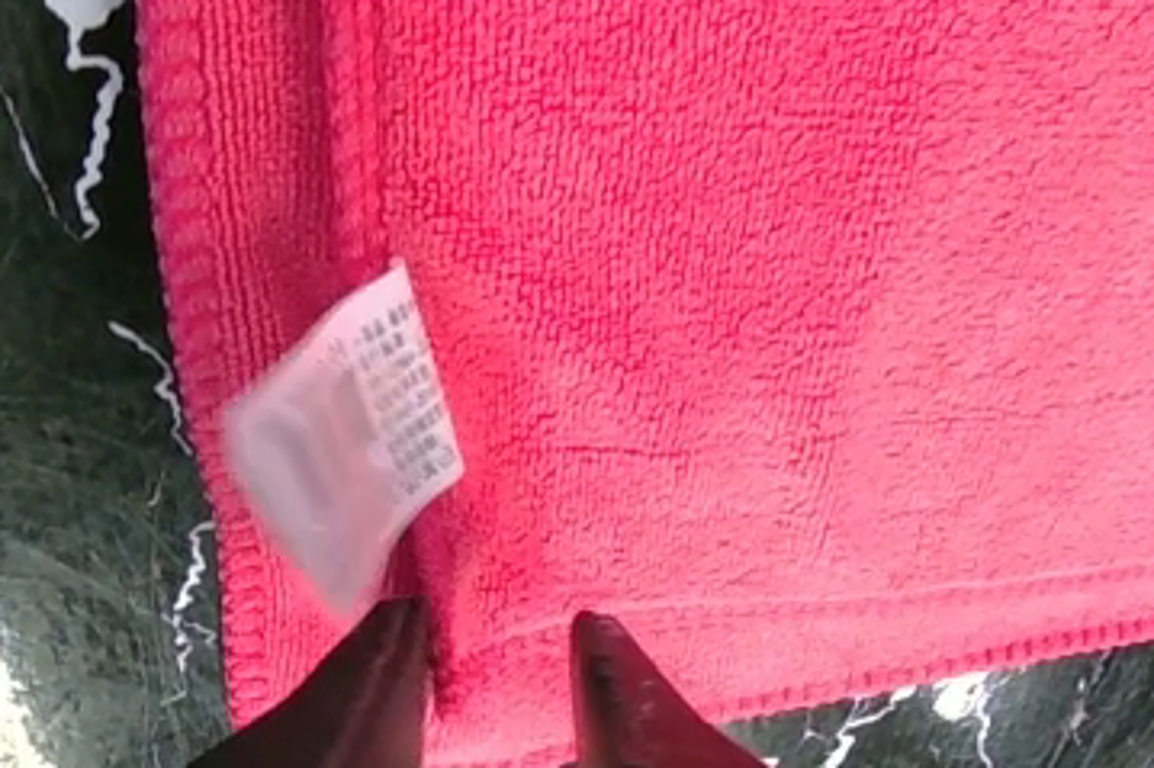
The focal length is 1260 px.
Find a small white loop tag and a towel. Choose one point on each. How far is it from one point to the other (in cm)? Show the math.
Small white loop tag: at (339, 448), depth ~ 13.4 cm
Towel: at (940, 142), depth ~ 14.4 cm
Difference in the image plane ~ 7.6 cm
Depth difference = 14.4 - 13.4 = 1.0 cm
Total distance = sqrt(difference in the image plane**2 + depth difference**2) = sqrt(7.6**2 + 1.0**2) = 7.7 cm
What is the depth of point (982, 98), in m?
0.142
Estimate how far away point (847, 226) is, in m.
0.147
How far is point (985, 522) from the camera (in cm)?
18.6
